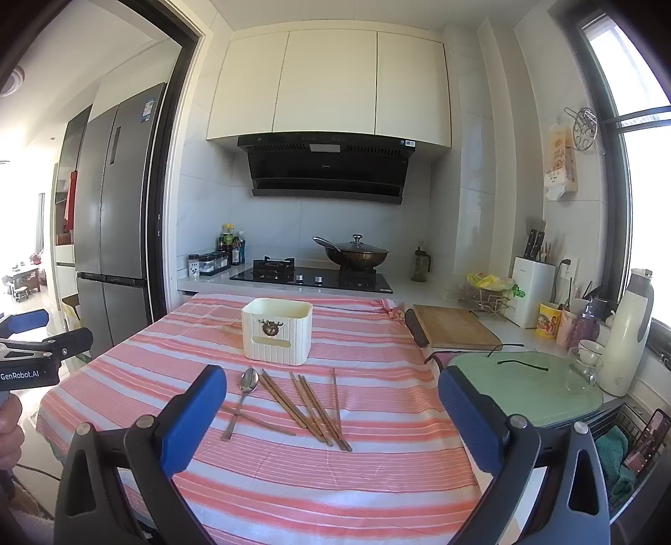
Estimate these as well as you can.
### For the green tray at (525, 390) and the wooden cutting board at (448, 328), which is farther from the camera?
wooden cutting board

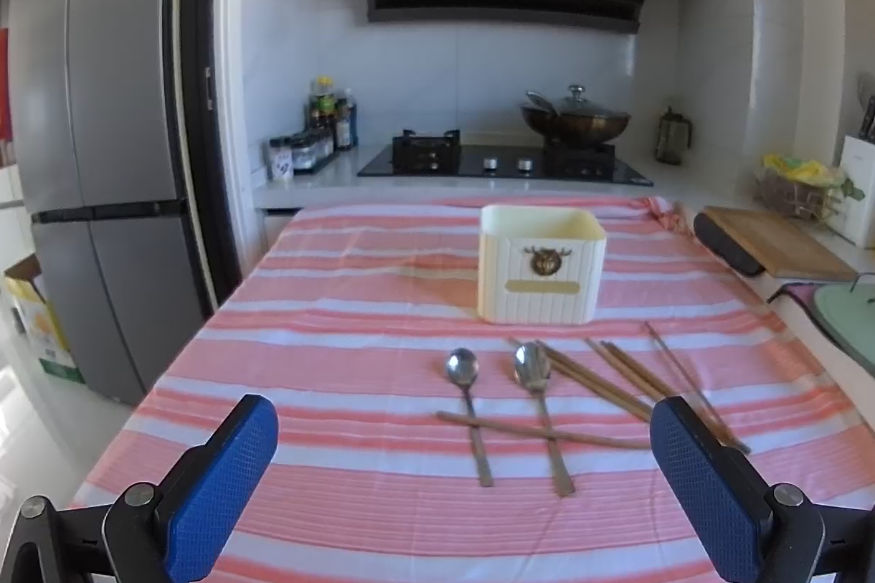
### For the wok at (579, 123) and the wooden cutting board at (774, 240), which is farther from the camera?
wok

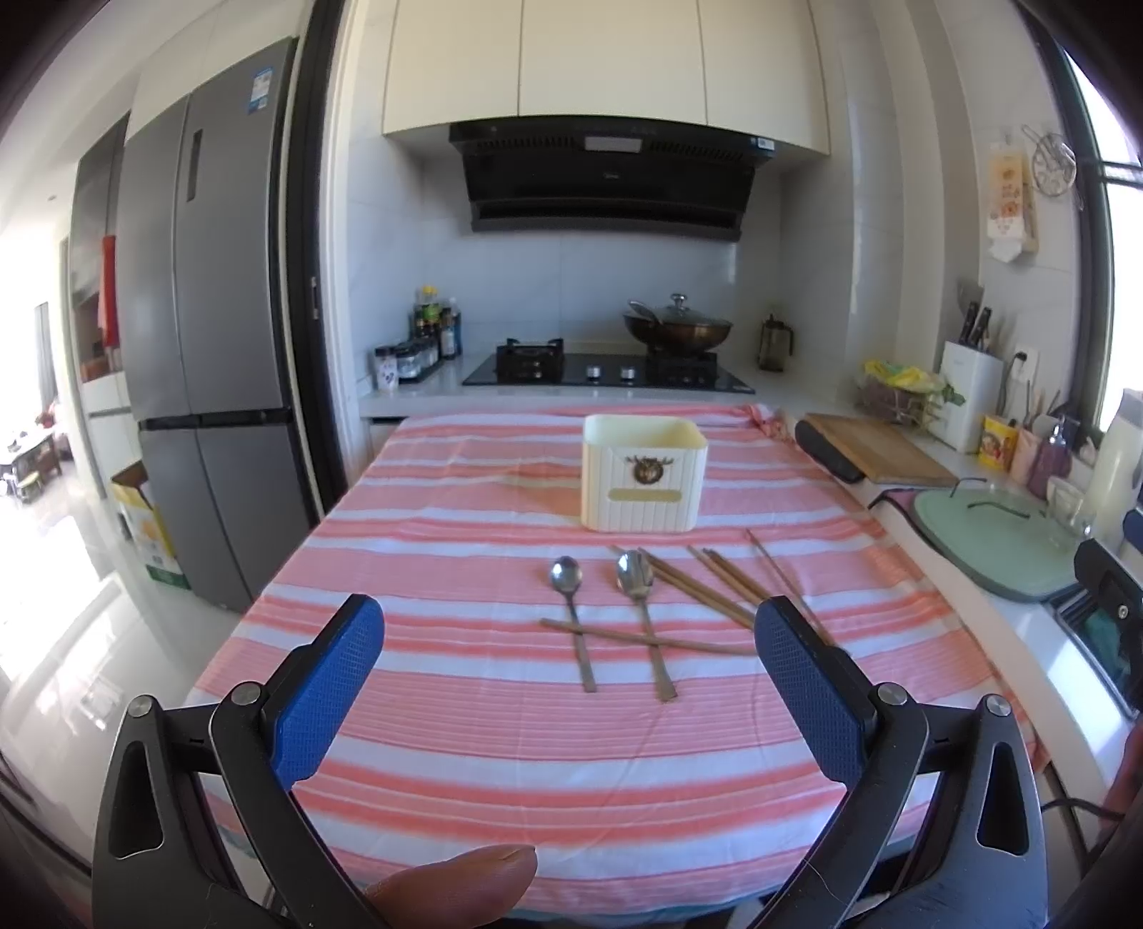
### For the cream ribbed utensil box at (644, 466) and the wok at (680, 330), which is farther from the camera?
wok

